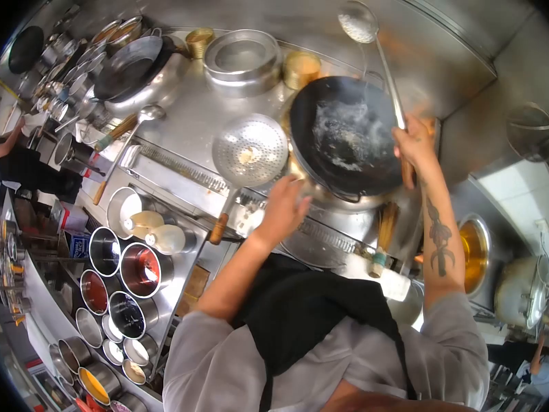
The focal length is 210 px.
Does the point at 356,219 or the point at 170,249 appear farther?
the point at 356,219

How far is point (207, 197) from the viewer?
718mm

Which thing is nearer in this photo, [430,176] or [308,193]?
[430,176]

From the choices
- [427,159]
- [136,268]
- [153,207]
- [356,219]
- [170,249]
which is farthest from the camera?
[356,219]

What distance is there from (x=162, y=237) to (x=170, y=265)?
0.686 ft

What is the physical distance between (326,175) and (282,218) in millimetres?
320

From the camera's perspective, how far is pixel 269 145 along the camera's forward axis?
2.400 ft

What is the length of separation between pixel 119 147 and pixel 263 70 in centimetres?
68.9

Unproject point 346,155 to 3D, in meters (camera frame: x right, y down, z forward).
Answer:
(0.249, -0.176, 0.687)

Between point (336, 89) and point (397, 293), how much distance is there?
771 mm

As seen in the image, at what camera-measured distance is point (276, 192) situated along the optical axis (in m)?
0.458

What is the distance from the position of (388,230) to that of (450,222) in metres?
0.401

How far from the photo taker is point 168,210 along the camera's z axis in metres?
0.716

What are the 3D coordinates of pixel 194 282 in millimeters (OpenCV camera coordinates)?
(-377, 355, 895)

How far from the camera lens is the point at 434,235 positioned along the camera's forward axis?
0.302m

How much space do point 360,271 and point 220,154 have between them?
2.072 feet

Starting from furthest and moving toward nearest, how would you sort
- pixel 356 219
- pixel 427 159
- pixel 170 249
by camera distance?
pixel 356 219
pixel 170 249
pixel 427 159

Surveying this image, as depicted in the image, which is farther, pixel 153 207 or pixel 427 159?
pixel 153 207

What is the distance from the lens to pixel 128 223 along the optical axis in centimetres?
46.6

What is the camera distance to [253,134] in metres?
0.735

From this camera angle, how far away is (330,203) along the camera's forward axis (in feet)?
2.548

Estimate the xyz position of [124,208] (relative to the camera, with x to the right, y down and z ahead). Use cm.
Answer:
(-56.5, 0.8, 64.5)

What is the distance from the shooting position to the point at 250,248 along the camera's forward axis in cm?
42.2
